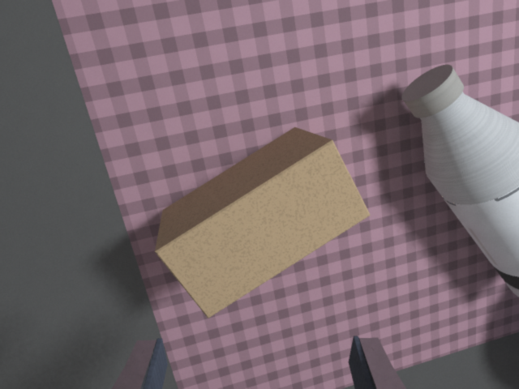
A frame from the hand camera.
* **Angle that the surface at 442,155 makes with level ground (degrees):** 70
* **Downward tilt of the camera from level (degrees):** 70
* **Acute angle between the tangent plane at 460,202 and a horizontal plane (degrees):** 72
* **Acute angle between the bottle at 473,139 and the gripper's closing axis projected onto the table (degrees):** 48
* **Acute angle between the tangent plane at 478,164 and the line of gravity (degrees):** 53
